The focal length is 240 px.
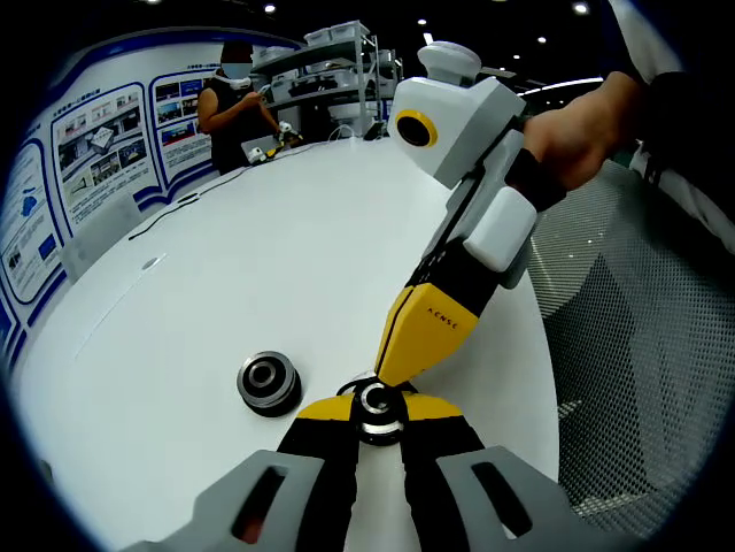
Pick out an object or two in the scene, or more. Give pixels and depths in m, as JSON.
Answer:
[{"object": "person", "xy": [236, 97], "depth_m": 0.965}]

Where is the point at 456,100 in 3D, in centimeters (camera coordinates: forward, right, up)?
(8.9, 4.0, 8.8)

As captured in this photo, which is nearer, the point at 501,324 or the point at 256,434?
the point at 256,434

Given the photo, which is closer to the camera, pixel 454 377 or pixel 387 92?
pixel 454 377

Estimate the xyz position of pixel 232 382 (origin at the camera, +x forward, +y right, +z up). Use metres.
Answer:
(0.151, -0.106, -0.074)

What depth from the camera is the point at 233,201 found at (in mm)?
520

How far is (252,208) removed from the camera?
1.475 feet

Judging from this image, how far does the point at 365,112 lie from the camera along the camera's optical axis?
174.7 centimetres

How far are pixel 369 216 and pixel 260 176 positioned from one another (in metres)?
0.607

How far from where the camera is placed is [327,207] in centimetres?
39.9

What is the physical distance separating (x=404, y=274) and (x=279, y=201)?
1.158ft

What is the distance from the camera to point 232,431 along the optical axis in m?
0.121

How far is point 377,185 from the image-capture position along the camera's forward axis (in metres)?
0.479

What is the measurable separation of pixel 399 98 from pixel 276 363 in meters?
0.177

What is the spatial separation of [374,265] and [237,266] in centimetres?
17.6

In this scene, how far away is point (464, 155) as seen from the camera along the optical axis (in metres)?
0.115

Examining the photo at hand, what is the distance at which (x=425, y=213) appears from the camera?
35.3 cm
